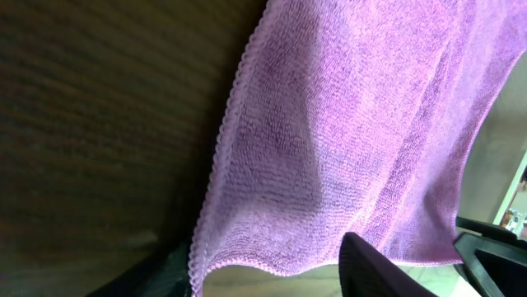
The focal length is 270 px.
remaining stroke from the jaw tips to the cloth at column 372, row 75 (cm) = 6.2
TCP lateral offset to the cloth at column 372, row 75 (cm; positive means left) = -5.3
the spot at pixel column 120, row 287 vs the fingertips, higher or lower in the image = lower
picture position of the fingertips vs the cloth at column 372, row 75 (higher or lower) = lower
